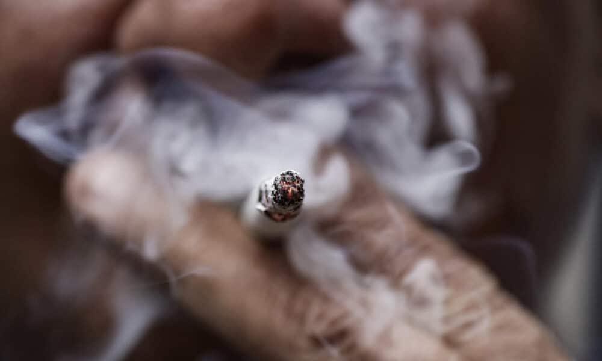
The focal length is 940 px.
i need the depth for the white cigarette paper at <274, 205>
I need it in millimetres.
About 149mm
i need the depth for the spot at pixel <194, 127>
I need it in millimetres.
About 187mm
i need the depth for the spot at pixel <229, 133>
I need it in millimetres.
About 188mm
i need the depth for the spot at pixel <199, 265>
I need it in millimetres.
About 175mm
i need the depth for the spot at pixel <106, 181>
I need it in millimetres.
About 179mm
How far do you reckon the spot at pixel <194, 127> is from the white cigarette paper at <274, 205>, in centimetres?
About 4.4cm
